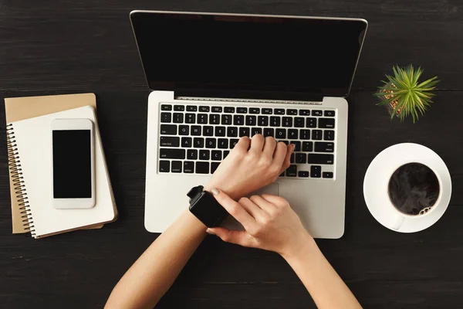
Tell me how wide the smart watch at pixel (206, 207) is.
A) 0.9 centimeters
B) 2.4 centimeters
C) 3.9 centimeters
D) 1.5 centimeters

C)

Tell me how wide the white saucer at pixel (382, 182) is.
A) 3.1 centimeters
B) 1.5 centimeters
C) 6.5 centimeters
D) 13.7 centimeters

D)

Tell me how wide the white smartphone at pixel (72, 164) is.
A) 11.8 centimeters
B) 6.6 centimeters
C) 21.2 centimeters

B)

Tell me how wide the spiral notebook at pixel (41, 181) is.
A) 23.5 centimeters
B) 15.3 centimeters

B)

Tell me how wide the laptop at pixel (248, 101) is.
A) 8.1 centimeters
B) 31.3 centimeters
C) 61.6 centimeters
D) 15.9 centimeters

B)

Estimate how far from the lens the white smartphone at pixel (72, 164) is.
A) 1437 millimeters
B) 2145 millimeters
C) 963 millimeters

C)

